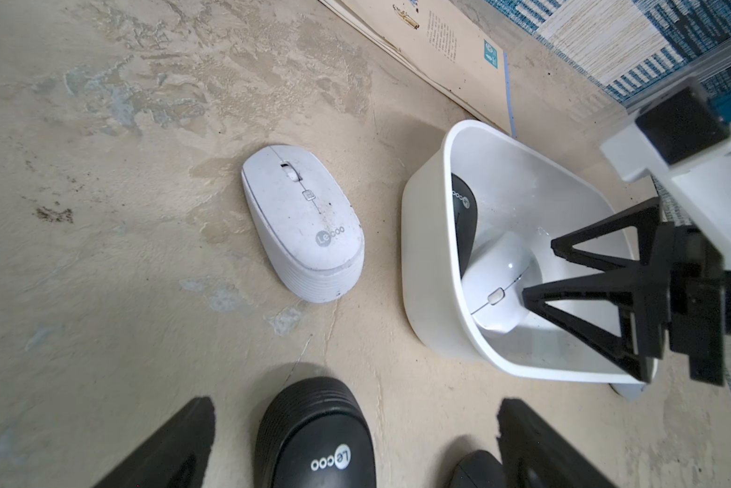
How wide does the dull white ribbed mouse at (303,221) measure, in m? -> 0.06m.
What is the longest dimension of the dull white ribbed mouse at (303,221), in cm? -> 10cm.
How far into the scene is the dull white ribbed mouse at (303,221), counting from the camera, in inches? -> 7in.
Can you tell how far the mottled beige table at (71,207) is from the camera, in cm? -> 15cm.
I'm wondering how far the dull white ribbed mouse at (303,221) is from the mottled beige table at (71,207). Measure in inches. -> 4in.
